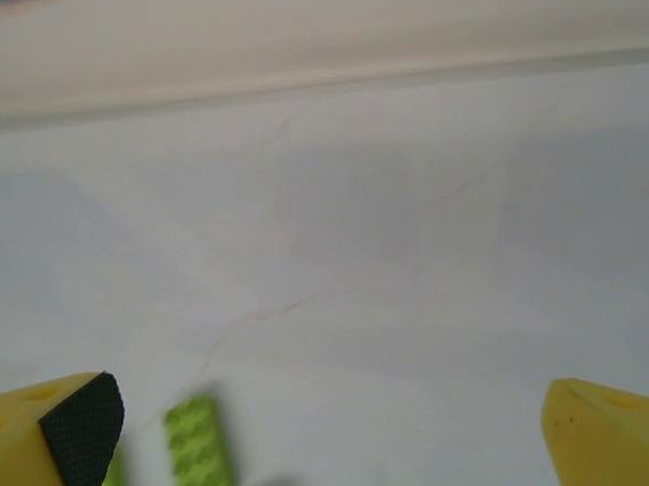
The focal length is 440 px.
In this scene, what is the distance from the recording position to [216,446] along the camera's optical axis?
28.3 centimetres

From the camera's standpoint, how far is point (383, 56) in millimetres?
431

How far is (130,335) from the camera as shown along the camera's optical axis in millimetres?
352

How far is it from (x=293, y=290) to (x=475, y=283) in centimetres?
13.3

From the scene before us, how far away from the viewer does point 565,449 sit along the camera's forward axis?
0.283ft

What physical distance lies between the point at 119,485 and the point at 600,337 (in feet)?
1.086

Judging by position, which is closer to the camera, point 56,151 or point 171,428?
point 171,428

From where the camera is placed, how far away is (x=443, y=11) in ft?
1.269

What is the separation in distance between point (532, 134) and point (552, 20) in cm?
11.9

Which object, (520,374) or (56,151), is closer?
(520,374)

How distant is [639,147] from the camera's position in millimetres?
326

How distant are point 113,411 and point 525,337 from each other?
0.259m

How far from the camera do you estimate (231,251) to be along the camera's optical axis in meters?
0.368

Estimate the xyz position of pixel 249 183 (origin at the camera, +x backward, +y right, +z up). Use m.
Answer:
(-0.398, -0.068, 0.054)

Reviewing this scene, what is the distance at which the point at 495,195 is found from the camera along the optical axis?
335mm

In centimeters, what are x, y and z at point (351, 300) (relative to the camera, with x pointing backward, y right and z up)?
(-32.3, 2.0, -4.2)

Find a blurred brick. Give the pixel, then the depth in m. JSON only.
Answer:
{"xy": [199, 451], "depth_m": 0.279}

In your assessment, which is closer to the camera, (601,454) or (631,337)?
(601,454)
